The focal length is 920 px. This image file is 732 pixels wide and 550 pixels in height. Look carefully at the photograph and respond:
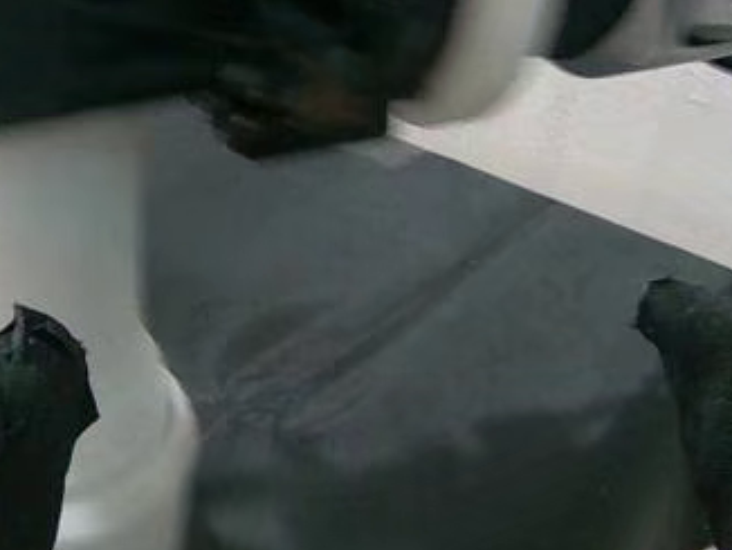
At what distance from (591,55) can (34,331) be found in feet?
0.370

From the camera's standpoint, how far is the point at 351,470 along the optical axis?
0.879ft

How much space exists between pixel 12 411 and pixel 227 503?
173 mm

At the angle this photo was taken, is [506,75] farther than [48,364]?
Yes

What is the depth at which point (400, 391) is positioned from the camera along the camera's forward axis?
0.305 m

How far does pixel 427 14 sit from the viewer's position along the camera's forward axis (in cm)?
12.1

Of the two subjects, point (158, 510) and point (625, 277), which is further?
point (625, 277)

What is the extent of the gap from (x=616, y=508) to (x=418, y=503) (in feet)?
0.210

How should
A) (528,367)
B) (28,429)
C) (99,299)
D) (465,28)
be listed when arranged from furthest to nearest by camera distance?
1. (528,367)
2. (99,299)
3. (465,28)
4. (28,429)

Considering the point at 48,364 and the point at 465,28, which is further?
the point at 465,28

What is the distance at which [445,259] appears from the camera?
0.391 metres

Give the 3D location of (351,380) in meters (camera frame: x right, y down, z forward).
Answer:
(-0.005, 0.035, 0.306)

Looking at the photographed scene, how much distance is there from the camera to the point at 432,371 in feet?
1.045

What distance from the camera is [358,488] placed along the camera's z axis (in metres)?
0.262

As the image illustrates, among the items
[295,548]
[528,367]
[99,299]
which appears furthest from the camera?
[528,367]

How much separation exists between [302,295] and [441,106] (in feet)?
0.709

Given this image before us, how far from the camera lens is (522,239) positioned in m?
0.424

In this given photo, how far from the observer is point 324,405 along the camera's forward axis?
29.1 centimetres

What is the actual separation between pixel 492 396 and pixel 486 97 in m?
0.193

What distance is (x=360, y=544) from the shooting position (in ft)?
0.801

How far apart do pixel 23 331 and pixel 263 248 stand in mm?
279

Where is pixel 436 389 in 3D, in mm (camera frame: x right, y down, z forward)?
(23, 38, 310)

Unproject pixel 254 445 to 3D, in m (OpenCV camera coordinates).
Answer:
(-0.033, 0.050, 0.269)
